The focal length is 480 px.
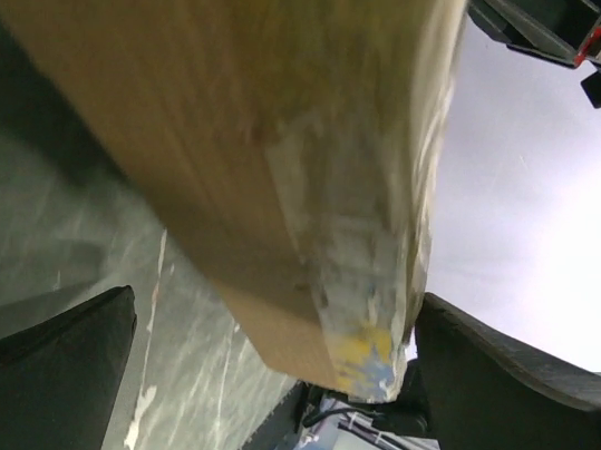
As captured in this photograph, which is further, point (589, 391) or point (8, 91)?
point (8, 91)

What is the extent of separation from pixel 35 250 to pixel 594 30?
0.277m

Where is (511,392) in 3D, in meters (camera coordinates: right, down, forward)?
(0.036, 0.029, 0.082)

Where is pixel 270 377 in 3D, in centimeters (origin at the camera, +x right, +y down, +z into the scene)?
(-2.4, 12.2, 38.0)

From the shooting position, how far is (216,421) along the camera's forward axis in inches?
11.88

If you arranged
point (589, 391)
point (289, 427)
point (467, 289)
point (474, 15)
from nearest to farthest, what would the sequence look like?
1. point (589, 391)
2. point (474, 15)
3. point (289, 427)
4. point (467, 289)

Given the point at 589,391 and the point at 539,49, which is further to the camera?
the point at 539,49

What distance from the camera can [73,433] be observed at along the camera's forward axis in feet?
0.341

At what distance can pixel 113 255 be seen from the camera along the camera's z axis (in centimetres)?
16.0

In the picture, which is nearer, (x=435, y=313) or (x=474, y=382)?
(x=474, y=382)

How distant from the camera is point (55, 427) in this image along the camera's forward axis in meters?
0.097

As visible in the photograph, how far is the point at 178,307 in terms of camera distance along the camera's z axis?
0.211 m

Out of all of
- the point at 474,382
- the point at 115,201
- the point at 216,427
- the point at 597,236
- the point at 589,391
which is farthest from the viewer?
the point at 597,236

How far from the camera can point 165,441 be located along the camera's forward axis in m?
0.244

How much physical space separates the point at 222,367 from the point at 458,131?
59.8 centimetres

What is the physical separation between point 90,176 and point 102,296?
0.119 ft

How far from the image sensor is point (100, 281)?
0.158 m

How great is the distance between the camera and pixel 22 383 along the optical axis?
0.085m

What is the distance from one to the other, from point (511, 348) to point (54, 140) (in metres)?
0.120

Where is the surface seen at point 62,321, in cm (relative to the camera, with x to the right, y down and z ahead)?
(-5.5, 2.2, 10.9)

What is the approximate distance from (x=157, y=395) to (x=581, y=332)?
72.2 cm

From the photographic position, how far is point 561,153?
0.701 m
